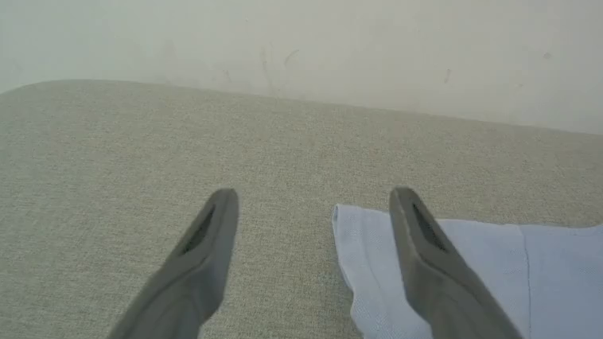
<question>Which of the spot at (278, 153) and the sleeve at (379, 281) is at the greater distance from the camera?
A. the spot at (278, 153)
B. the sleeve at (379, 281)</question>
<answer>A</answer>
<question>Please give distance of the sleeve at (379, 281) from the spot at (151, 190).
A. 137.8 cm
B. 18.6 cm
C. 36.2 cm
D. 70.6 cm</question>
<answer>B</answer>
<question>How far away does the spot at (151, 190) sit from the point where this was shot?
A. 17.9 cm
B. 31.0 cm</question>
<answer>B</answer>
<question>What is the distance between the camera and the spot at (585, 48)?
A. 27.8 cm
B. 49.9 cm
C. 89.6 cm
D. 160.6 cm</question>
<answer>B</answer>
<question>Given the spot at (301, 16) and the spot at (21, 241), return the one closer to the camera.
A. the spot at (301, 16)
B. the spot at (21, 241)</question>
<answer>B</answer>
